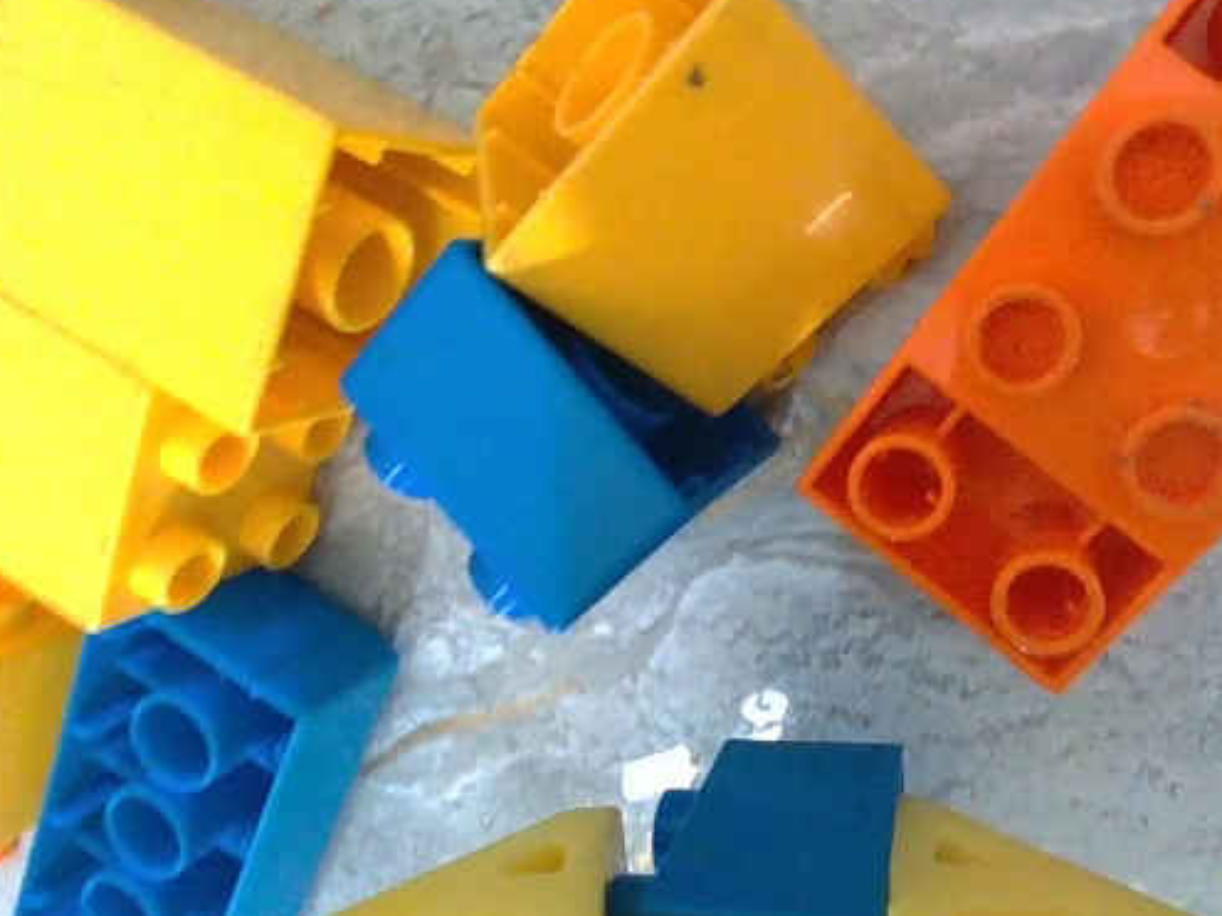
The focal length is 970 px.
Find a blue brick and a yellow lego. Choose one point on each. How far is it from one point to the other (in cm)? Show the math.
Blue brick: pixel (220, 719), depth ≈ 11.6 cm
Yellow lego: pixel (697, 188), depth ≈ 8.0 cm
Offset across the image ≈ 7.9 cm
Depth offset = 11.6 - 8.0 = 3.6 cm
Distance = √(offset across the image² + depth offset²) = √(7.9² + 3.6²) = 8.7 cm
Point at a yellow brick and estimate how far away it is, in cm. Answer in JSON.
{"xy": [99, 495], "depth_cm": 10.1}
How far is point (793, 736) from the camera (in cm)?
11.9
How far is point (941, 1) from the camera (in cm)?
9.5
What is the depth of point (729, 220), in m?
0.08
